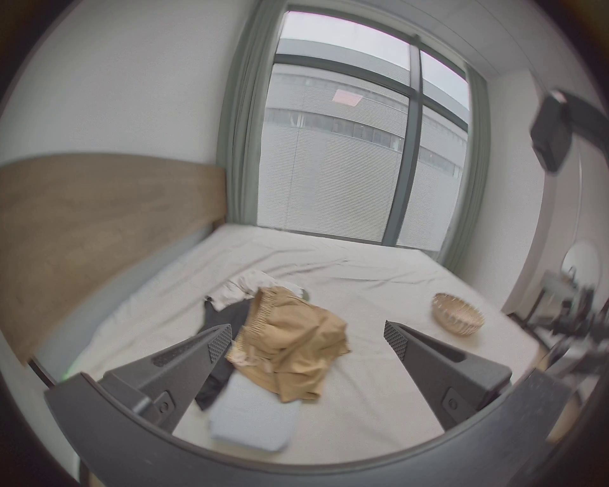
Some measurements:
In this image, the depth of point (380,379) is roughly 33.7 centimetres.
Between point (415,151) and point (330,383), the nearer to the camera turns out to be point (330,383).
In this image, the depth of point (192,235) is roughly 93.2 centimetres.
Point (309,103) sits 119.0 centimetres from the camera.
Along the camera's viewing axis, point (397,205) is 147.1 centimetres out.
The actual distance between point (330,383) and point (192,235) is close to 106.3 centimetres.
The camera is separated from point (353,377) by 34.4 centimetres.
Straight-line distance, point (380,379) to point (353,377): 7.8 centimetres.
